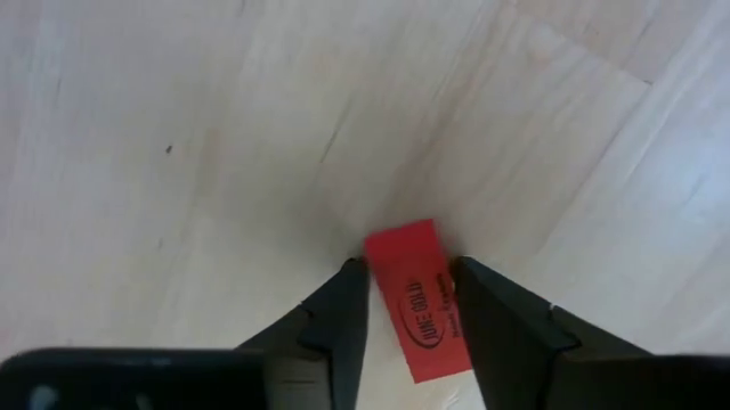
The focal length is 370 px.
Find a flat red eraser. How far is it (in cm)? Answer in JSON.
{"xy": [416, 298], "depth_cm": 10.2}
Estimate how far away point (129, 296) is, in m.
0.108
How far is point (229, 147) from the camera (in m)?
0.095
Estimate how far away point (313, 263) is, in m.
0.106
